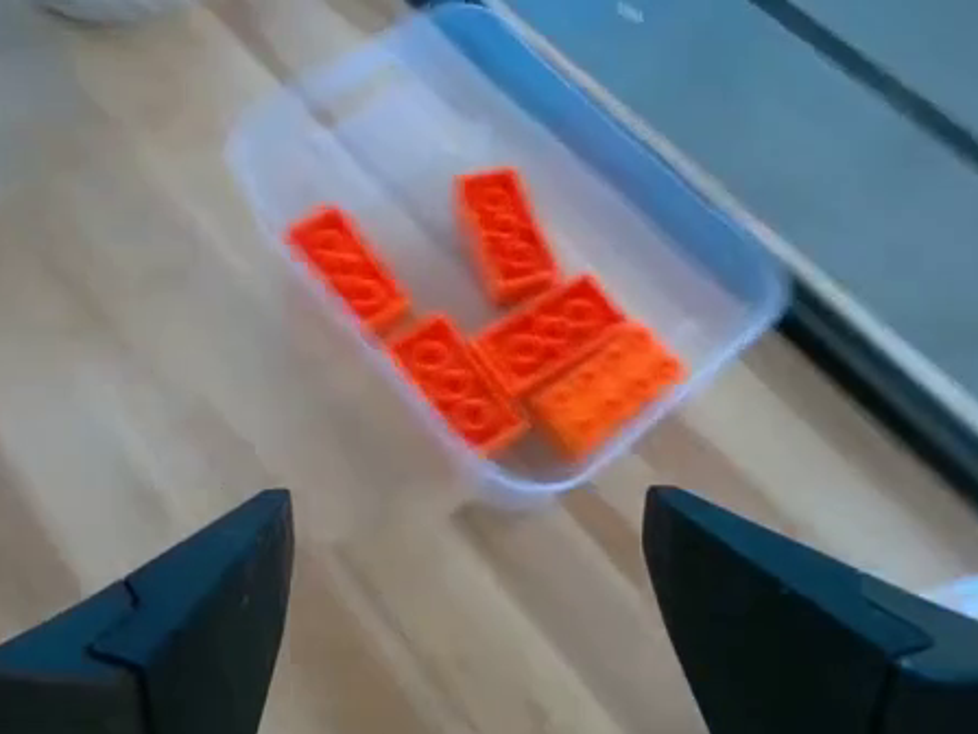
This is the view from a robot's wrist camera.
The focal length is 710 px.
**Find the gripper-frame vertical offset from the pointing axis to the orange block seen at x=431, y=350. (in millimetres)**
down by 36

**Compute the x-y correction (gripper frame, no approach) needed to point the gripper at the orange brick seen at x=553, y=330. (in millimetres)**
right by 56 and down by 31

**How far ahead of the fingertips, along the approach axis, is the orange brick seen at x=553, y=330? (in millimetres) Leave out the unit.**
218

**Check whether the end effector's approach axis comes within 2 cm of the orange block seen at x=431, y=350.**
no

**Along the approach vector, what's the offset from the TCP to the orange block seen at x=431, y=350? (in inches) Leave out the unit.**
8.0

